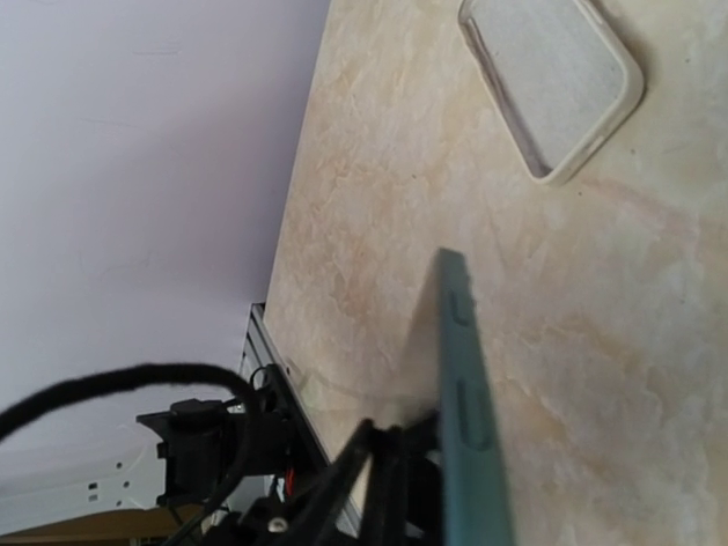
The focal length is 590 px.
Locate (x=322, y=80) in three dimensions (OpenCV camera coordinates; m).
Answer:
(-0.042, -0.196, 0.583)

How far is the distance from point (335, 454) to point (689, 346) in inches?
13.58

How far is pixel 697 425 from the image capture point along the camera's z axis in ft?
0.666

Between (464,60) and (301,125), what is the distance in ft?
1.126

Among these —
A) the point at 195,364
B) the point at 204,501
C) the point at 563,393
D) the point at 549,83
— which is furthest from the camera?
the point at 195,364

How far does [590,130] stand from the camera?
0.250 metres

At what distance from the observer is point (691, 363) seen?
208mm

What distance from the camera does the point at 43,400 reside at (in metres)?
0.687

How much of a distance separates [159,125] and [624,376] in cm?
53.9

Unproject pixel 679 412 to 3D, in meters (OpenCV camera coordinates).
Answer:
(0.123, 0.054, 0.211)

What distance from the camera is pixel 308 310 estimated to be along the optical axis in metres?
0.569

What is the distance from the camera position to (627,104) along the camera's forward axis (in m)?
0.237

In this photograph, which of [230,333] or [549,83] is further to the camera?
[230,333]

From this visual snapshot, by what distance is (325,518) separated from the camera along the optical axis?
0.157m

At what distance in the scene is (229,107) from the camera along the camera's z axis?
630 mm

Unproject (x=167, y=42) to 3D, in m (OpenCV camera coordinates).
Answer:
(-0.206, -0.242, 0.576)

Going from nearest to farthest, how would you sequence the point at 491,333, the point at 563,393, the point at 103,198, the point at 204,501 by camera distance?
the point at 563,393 → the point at 491,333 → the point at 204,501 → the point at 103,198

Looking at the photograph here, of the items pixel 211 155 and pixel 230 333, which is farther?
pixel 230 333

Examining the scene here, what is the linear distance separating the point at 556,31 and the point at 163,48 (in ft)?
1.444

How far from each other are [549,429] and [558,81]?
17.3 centimetres

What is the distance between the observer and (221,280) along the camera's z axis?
2.347ft

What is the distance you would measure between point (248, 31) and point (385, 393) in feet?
1.368

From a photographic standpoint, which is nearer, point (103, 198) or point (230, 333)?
point (103, 198)
